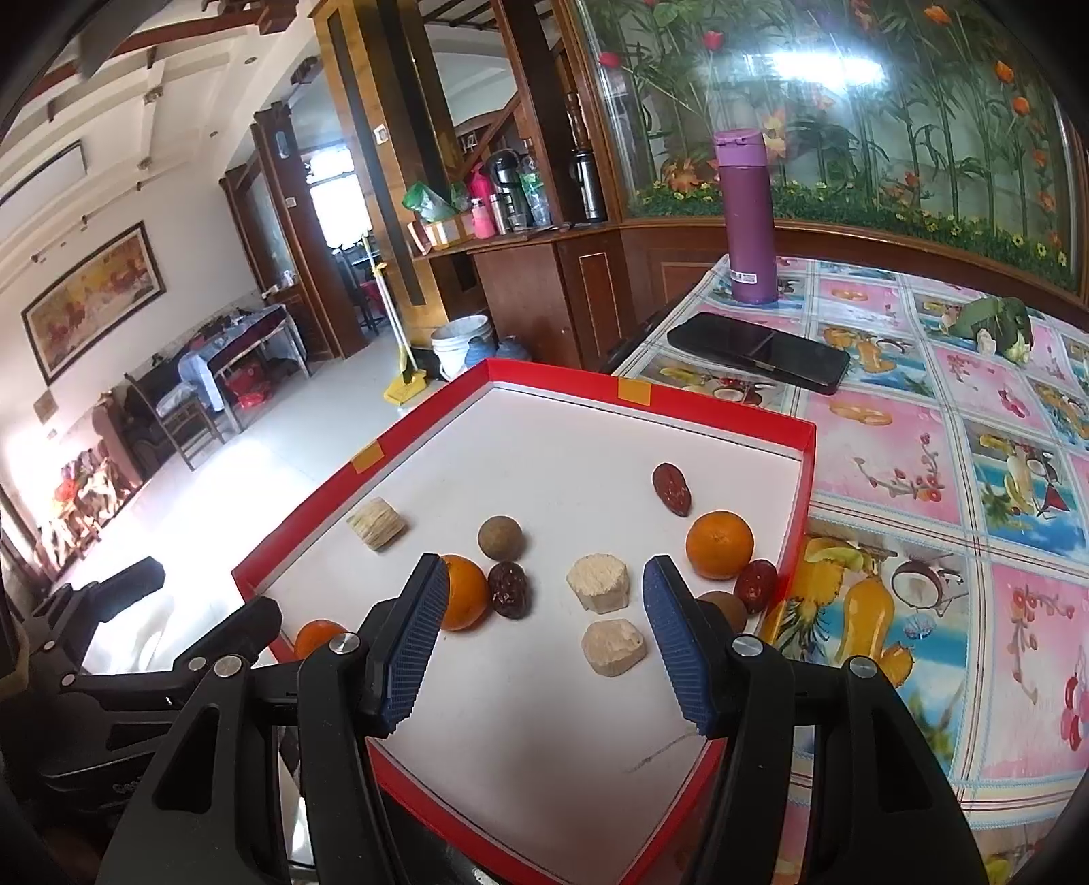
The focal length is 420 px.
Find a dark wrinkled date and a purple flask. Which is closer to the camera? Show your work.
Dark wrinkled date: pixel (671, 487), depth ≈ 21.5 cm
Purple flask: pixel (742, 154), depth ≈ 33.8 cm
Compare the depths: 21.5 < 33.8
Answer: dark wrinkled date
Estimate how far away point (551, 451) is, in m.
0.277
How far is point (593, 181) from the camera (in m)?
1.319
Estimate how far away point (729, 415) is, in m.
0.243
